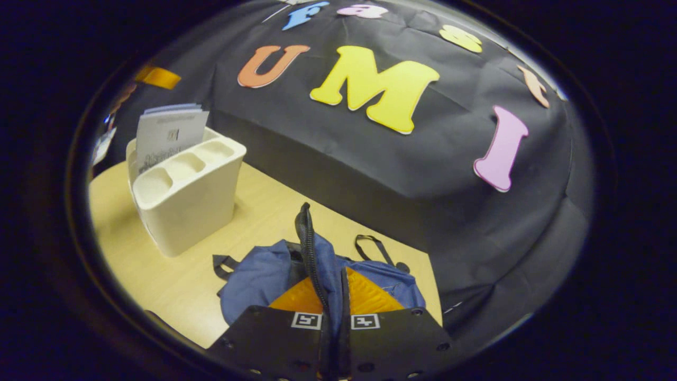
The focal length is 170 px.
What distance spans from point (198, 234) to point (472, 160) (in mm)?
703

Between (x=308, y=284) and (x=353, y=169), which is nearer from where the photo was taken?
(x=308, y=284)

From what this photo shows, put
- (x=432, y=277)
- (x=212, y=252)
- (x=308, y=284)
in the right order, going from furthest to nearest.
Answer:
(x=432, y=277) → (x=212, y=252) → (x=308, y=284)

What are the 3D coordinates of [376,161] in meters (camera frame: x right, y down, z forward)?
(0.107, -0.112, 0.476)

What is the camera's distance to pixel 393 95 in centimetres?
40.2

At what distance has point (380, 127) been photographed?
1.470 feet

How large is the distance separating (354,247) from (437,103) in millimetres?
538

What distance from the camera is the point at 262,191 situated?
1.665 ft

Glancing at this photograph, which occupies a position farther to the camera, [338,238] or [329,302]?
[338,238]

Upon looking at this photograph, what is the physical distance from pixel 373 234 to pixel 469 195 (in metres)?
0.35

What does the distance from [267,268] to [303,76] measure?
650 mm

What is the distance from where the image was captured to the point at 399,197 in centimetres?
48.8

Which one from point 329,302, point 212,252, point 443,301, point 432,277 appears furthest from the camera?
point 443,301

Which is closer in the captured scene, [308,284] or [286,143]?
[308,284]

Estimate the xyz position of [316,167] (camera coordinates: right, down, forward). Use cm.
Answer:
(-7.5, -10.1, 53.5)

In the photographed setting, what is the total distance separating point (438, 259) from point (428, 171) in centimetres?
38.8

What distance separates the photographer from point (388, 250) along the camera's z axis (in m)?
0.50

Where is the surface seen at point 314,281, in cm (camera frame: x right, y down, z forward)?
(-1.8, 7.2, 10.7)

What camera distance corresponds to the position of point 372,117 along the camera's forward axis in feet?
1.46

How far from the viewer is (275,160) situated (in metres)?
0.57

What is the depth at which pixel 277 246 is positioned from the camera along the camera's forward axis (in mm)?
297

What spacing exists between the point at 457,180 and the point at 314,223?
0.44m

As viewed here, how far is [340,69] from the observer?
0.41 m
